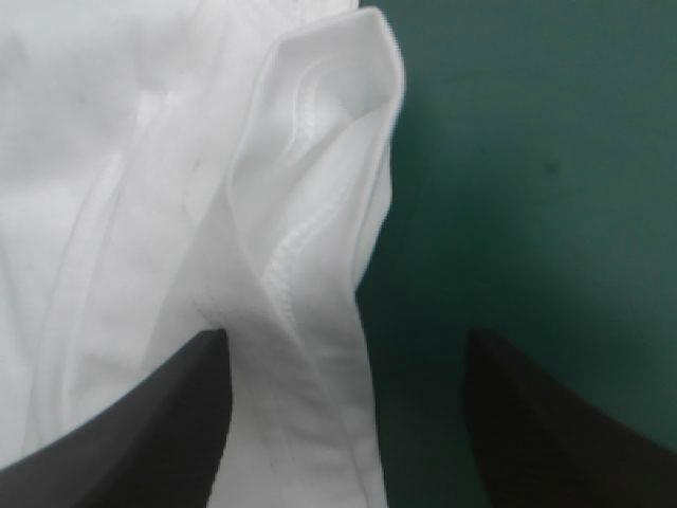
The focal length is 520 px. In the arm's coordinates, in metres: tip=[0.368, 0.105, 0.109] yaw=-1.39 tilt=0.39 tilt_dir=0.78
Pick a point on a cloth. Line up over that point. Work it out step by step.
Cloth: pixel (196, 179)
Spot straight below the gripper: (361, 340)
Gap right in the picture ≈ -0.047 m
Gap up in the picture ≈ 0.044 m
Picture right, in the arm's axes = (cos(yaw), sin(yaw)) = (cos(-1.39), sin(-1.39)) = (0.180, -0.984)
Picture up, in the arm's axes = (-sin(yaw), cos(yaw)) = (0.984, 0.180)
Move = gap right * picture right + gap up * picture up = -0.047 * (0.180, -0.984) + 0.044 * (0.984, 0.180) = (0.035, 0.054) m
New position = tip + move = (0.368, 0.105) + (0.035, 0.054) = (0.403, 0.159) m
Distance to move = sqrt(0.035^2 + 0.054^2) = 0.064 m
Lined up before the move (within 0.02 m)? 0.064 >= 0.02, so no
